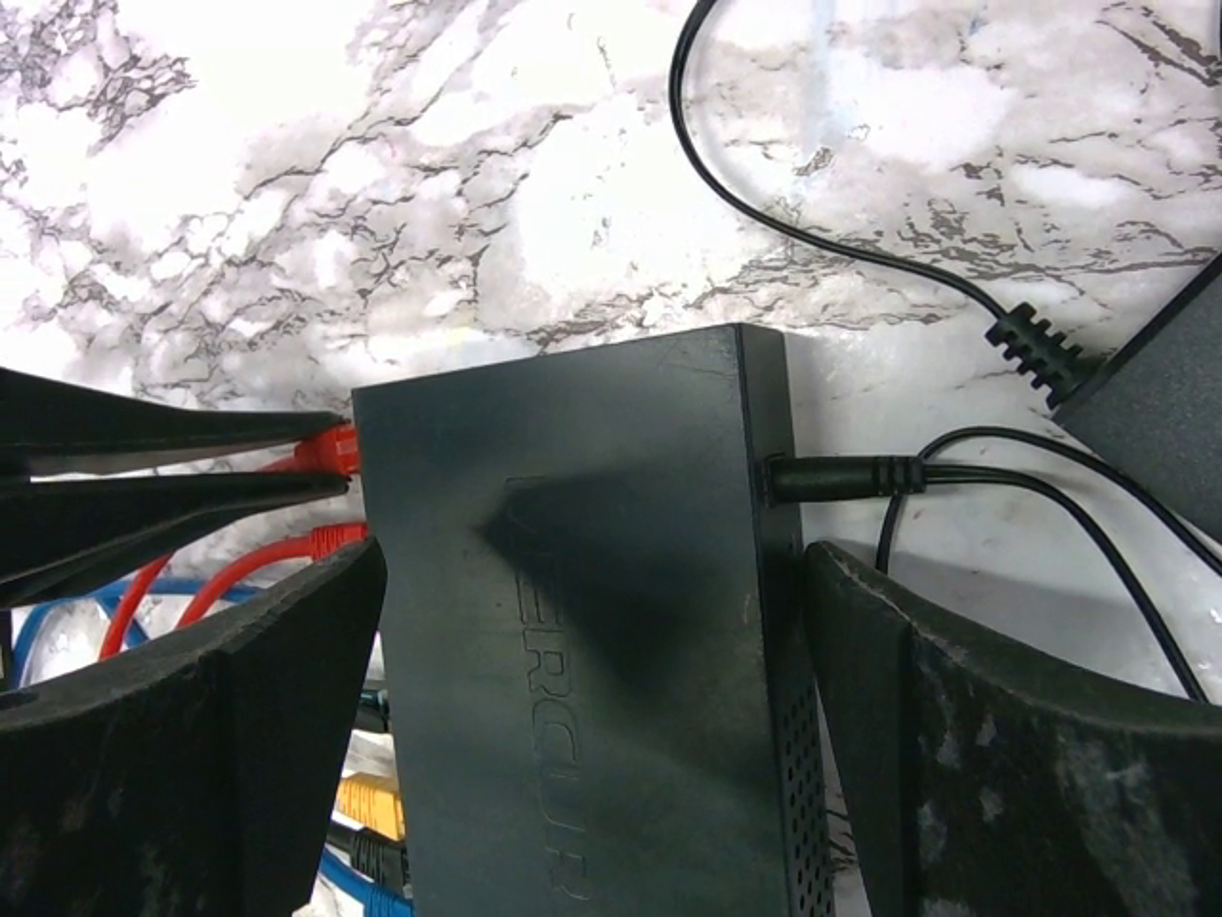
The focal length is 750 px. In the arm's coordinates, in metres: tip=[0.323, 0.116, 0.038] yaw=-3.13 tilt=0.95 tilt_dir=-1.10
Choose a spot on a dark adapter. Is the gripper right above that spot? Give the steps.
Dark adapter: at (1163, 392)
Where the gripper would land: (587, 562)
Error right in the image ≈ 0.093 m
Error up in the image ≈ 0.030 m
Image right, in the arm's axes = (cos(yaw), sin(yaw)) = (cos(-3.13), sin(-3.13)) = (-1.000, -0.012)
Image up, in the arm's axes = (-sin(yaw), cos(yaw)) = (0.012, -1.000)
Move = error right · image right + error up · image up = 0.093 · (-1.000, -0.012) + 0.030 · (0.012, -1.000) = (-0.093, -0.031) m
New position = tip + move = (0.323, 0.116) + (-0.093, -0.031) = (0.230, 0.085) m
Distance to move = √((-0.093)² + (-0.031)²) = 0.098 m
Lined up (within 0.02 m)? 0.098 ≥ 0.02, so no
